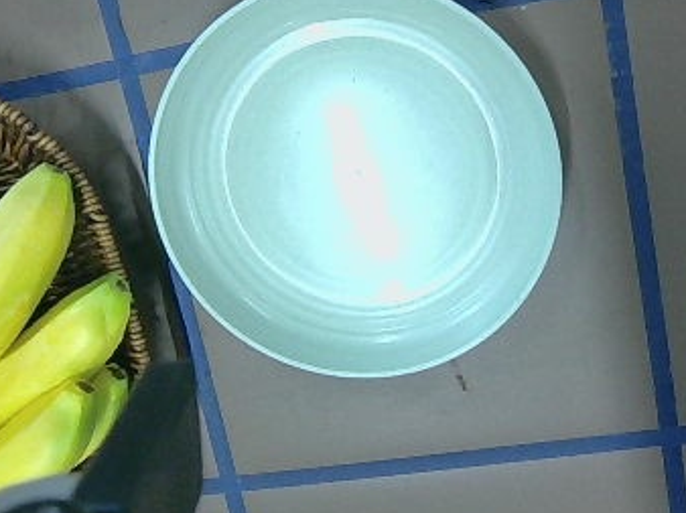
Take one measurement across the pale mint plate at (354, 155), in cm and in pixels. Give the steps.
Physical size: about 19.6 cm
Edges: (149, 175), (561, 175)
Size in the image = 561 - 149 = 412 px
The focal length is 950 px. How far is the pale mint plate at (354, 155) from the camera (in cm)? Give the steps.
Depth = focal length * physical size / size in the image = 950 * 19.6 / 412 = 45.2 cm
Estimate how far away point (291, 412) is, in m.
0.506
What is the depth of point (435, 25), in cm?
43.3
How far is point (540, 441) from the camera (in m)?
0.496
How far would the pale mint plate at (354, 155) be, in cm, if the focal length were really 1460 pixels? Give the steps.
Depth = focal length * physical size / size in the image = 1460 * 19.6 / 412 = 69.5 cm
